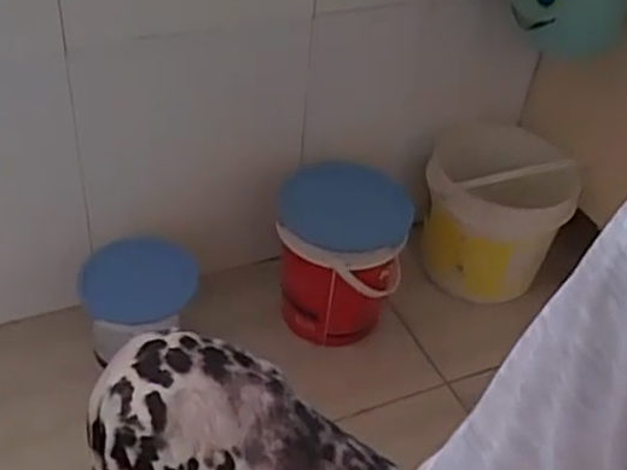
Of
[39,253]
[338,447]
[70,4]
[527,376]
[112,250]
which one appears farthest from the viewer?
[39,253]

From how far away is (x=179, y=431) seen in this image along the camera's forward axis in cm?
42.1

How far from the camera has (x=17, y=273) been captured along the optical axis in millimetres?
1162

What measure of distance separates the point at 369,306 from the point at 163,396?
629 mm

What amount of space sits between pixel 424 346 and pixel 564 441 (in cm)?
79.2

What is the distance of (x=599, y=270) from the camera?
255 millimetres

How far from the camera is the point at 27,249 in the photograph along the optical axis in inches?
44.23

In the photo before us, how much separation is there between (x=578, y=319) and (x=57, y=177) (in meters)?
0.851

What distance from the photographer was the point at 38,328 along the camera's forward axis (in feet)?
3.395

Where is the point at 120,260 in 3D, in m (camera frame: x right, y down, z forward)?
(-0.245, 0.032, 0.962)

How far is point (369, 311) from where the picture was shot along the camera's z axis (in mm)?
1044

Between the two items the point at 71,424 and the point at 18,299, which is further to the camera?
the point at 18,299

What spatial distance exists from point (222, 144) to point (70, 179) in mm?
210

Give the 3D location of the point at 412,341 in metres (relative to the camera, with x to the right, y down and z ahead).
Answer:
(0.133, 0.144, 1.050)

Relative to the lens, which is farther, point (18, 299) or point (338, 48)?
point (18, 299)

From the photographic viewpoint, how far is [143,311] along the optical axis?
1.025 m

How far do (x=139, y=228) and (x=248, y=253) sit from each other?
0.645 ft

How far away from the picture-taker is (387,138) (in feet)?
3.979

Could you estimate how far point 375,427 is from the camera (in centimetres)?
95.9

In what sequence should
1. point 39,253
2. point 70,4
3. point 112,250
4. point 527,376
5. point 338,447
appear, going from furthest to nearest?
point 39,253 → point 112,250 → point 70,4 → point 338,447 → point 527,376

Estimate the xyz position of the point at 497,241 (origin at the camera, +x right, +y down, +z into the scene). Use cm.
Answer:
(25.5, 0.8, 108.7)

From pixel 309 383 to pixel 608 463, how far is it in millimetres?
784

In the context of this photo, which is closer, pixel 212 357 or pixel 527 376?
pixel 527 376
